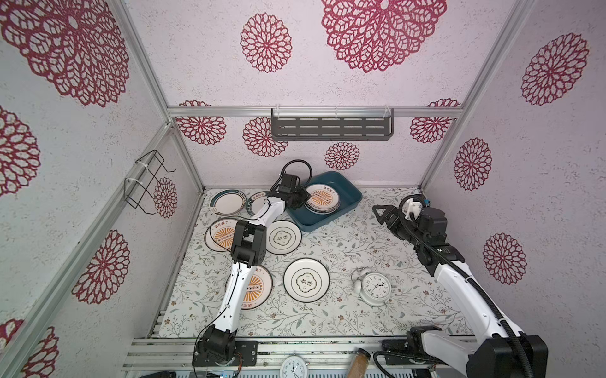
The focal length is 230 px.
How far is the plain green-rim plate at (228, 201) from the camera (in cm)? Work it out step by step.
Real size: about 18.1 cm
Endpoints: (210, 201), (246, 201)
Size in pixels = 246 - 210 = 36 px
Depth = focal length * real size / size in pixels = 230 * 18.1 / 36 = 115.6 cm
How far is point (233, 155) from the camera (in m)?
1.137
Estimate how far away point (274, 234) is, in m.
1.051
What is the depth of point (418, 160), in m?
1.173
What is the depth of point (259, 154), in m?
1.139
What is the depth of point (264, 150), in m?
1.123
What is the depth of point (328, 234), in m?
1.060
